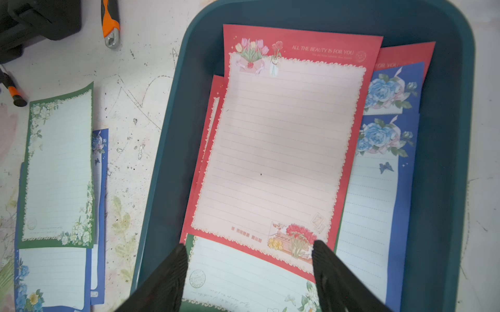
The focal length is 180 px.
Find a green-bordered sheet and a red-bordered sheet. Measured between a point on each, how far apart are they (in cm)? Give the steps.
Green-bordered sheet: at (56, 219), depth ≈ 29.1 cm
Red-bordered sheet: at (297, 57), depth ≈ 20.4 cm
Difference across the image ≈ 43.0 cm
Depth difference = 29.1 − 20.4 = 8.7 cm
Total distance = √(difference across the image² + depth difference²) = √(43.0² + 8.7²) = 43.9 cm
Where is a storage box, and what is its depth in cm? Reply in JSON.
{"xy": [417, 21], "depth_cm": 15.0}
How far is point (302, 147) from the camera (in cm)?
20.4
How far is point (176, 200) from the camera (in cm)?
20.4
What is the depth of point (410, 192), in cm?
15.9
